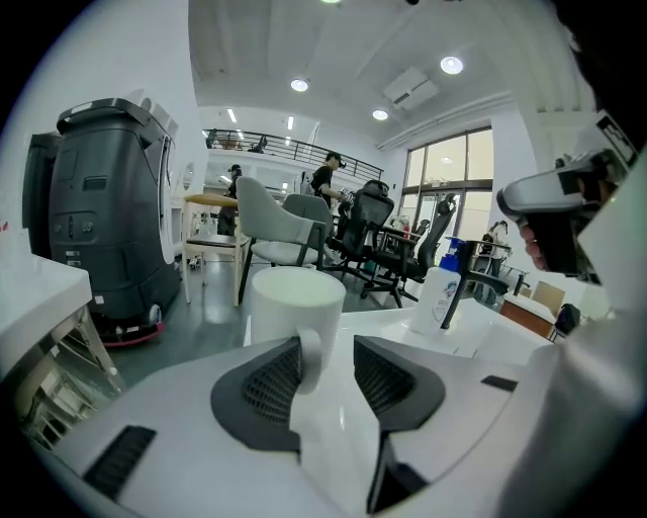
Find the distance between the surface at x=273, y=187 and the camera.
roughly 559.4 cm
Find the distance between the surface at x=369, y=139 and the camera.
roughly 511.0 cm
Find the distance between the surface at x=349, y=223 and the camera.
roughly 147.4 cm
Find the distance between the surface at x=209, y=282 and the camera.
roughly 111.1 cm
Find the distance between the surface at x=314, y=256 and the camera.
roughly 84.6 cm
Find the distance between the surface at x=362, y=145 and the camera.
roughly 521.4 cm
